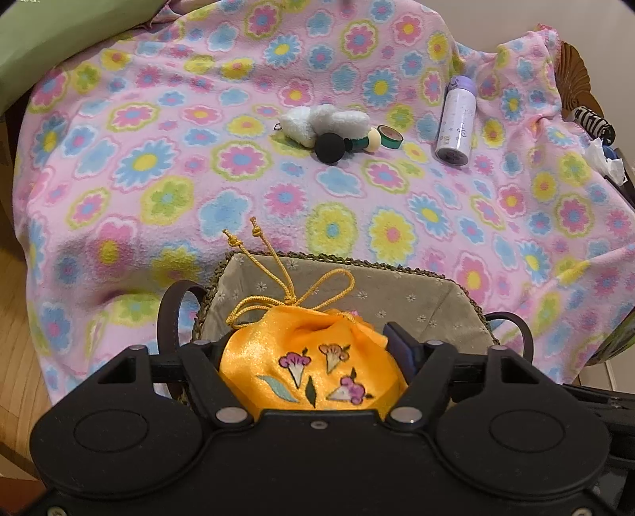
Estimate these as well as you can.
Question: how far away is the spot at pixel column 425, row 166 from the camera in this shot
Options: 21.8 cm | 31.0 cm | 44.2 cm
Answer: 44.2 cm

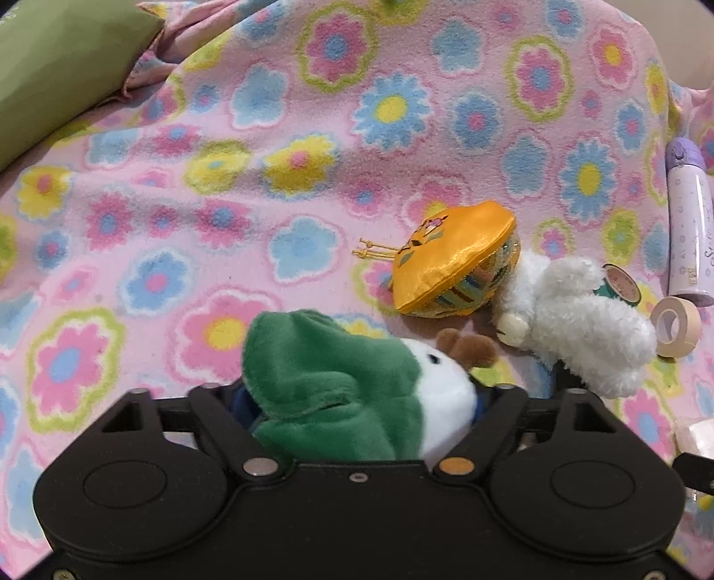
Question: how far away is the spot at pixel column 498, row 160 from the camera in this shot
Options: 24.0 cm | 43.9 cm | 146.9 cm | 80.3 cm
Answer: 24.0 cm

